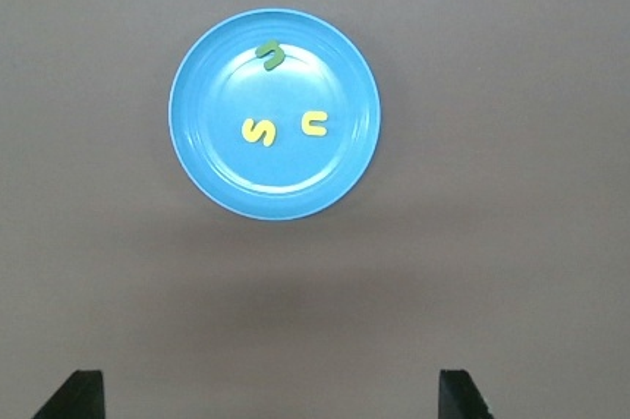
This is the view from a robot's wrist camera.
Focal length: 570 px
the blue plate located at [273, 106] left or right of hand: left
fingertips to the blue plate along approach axis: 15.4in
